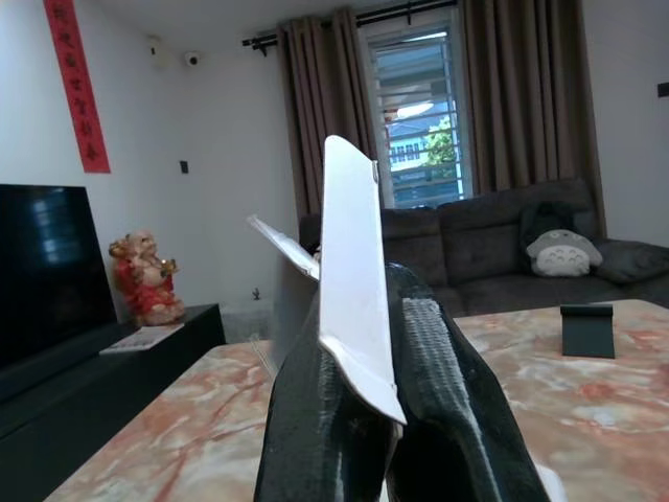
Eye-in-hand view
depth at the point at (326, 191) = 9 cm
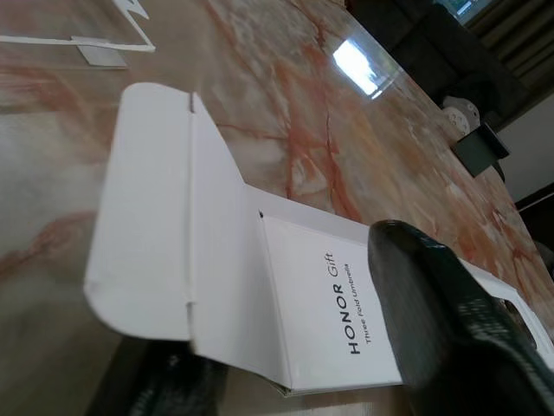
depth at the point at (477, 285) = 7 cm
